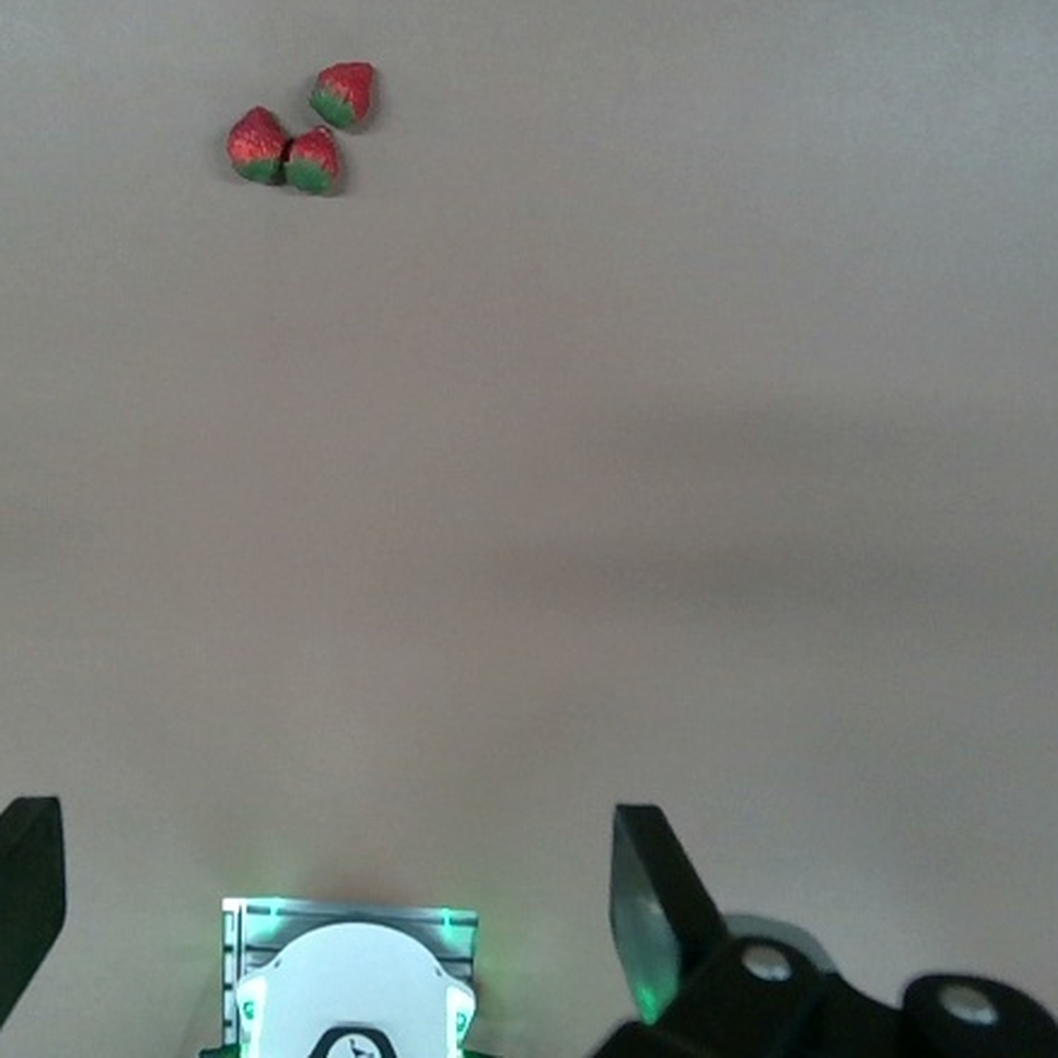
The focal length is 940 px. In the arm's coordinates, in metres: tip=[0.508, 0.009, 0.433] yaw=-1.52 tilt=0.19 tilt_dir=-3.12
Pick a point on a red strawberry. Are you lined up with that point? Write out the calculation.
Red strawberry: at (341, 92)
Where the gripper would land: (387, 366)
Offset right in the image ≈ -0.021 m
Offset up in the image ≈ 0.155 m
Image right, in the arm's axes = (cos(yaw), sin(yaw)) = (cos(-1.52), sin(-1.52)) = (0.051, -0.999)
Image up, in the arm's axes = (-sin(yaw), cos(yaw)) = (0.999, 0.051)
Move = offset right · image right + offset up · image up = -0.021 · (0.051, -0.999) + 0.155 · (0.999, 0.051) = (0.154, 0.029) m
Target = tip + move = (0.508, 0.009) + (0.154, 0.029) = (0.662, 0.038) m
Distance to move = √(0.154² + 0.029²) = 0.157 m
Lined up (within 0.02 m)? 0.157 ≥ 0.02, so no
